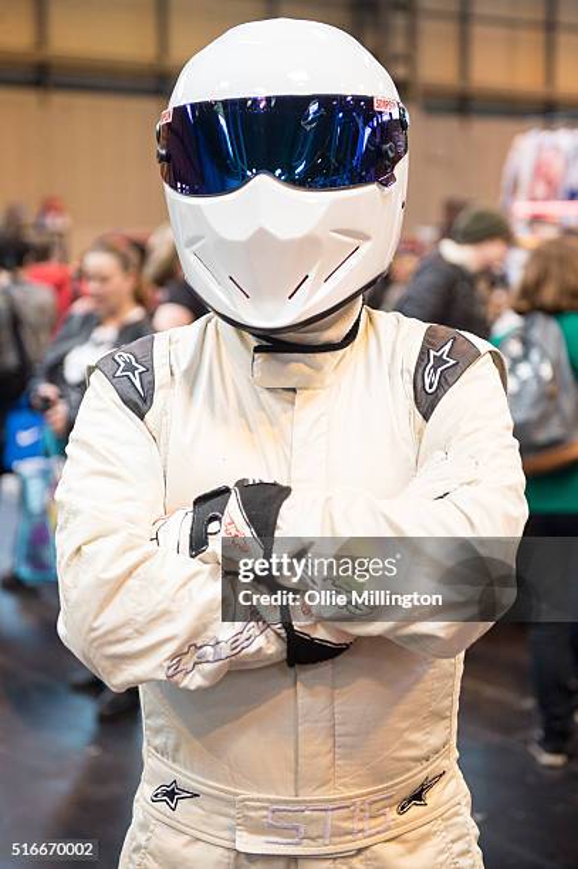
Input: Find the depth of the white racing helmet.
(a) 1.99 m
(b) 1.35 m
(c) 0.92 m
Output: a
Input: From the camera, how far is the white racing suit?
(a) 2.06 m
(b) 0.79 m
(c) 1.27 m
Output: a
Input: From end to end, how long is the blue tinted visor?
(a) 0.56 m
(b) 0.26 m
(c) 0.82 m
(d) 0.38 m
Output: b
Input: teleop here, will the white racing helmet fit between the pads at 0.17 m open?
(a) Yes
(b) No
Output: b
Input: How far is the blue tinted visor at (x=281, y=142) to the white racing suit at (x=236, y=679)?
(a) 0.58 m
(b) 0.29 m
Output: a
Input: the white racing suit, width
(a) 0.30 m
(b) 0.81 m
(c) 0.50 m
(d) 1.33 m
Output: c
